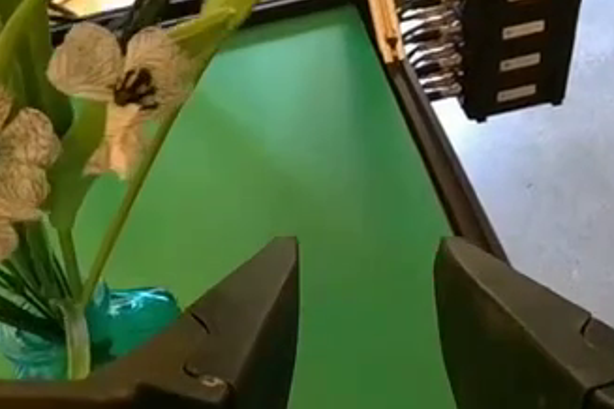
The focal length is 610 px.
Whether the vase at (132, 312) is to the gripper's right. No
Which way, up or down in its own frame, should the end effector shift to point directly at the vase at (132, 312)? down
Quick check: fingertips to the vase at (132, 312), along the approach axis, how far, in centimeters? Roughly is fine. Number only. 13
